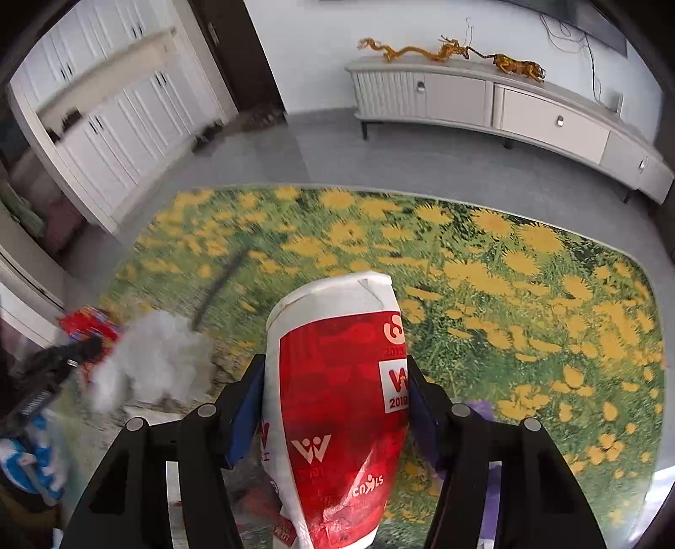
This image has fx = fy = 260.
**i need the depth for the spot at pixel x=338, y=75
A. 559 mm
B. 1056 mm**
B

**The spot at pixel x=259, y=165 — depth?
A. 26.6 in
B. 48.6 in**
B

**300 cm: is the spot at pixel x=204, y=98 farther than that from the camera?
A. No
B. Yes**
A

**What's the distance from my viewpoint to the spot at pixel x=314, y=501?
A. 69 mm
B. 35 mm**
A

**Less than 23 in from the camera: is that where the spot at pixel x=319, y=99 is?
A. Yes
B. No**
B

